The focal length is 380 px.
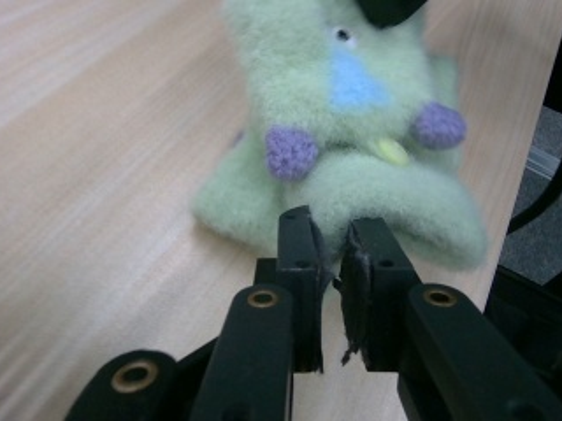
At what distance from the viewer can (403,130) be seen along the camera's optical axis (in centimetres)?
9.4

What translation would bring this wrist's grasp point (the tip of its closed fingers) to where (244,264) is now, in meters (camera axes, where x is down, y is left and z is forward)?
(0.011, 0.027, 0.018)

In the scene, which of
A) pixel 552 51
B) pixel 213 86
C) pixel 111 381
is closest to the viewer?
pixel 111 381

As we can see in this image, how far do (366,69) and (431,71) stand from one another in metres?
0.024

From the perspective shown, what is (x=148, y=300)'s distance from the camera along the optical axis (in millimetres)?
124

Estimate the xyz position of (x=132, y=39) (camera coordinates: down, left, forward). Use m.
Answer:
(-0.080, 0.069, 0.180)

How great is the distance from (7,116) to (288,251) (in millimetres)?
136

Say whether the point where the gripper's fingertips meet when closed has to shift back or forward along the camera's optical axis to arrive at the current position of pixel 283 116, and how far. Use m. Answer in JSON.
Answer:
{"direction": "back", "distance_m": 0.021}

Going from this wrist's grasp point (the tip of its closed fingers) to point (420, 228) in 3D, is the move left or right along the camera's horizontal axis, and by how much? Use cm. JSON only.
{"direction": "right", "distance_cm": 1.8}

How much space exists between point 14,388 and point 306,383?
0.271 ft

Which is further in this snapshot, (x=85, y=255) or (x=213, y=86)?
(x=213, y=86)

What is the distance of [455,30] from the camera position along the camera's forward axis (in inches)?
8.72

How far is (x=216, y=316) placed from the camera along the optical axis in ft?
0.410

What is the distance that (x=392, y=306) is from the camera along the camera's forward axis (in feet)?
0.231

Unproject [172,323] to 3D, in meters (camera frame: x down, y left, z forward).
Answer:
(0.036, 0.034, 0.122)

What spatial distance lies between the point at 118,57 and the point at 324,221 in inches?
5.44

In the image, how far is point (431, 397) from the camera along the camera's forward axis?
0.062 meters

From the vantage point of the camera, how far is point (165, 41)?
0.598 ft

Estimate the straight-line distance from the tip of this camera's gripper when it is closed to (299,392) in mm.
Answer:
50

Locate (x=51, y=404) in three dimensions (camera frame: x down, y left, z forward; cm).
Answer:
(5.4, 6.3, 10.7)

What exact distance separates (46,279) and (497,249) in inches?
6.53

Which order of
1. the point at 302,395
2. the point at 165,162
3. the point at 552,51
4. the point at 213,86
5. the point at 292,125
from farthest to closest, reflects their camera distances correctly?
the point at 552,51, the point at 213,86, the point at 165,162, the point at 302,395, the point at 292,125

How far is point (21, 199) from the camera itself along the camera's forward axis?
13.5cm

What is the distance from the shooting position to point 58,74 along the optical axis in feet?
0.536

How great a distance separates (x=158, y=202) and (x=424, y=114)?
0.315 feet

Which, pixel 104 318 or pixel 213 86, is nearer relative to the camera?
pixel 104 318
